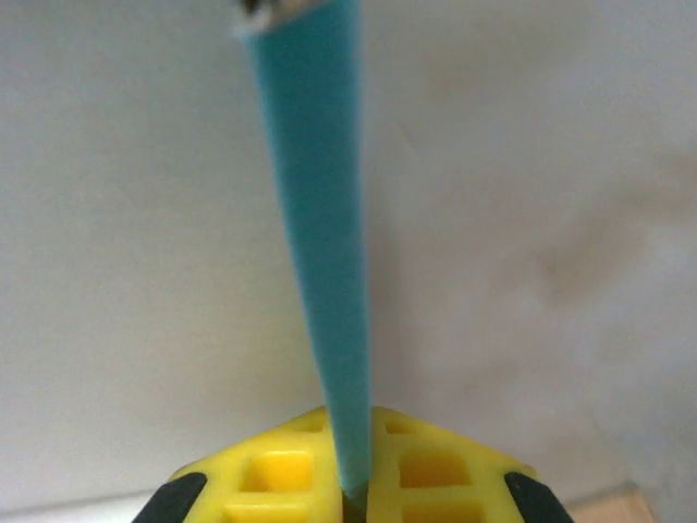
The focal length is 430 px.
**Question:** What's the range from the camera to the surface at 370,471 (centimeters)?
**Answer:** 6.4 cm.

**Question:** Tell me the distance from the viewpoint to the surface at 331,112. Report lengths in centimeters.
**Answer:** 5.3 cm.

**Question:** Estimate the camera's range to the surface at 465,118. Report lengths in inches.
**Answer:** 2.4 in.

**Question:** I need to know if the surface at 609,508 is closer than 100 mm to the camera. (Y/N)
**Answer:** N.

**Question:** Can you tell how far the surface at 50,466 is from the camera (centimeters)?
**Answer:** 11.2 cm.

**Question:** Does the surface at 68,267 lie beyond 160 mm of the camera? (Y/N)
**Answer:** N.

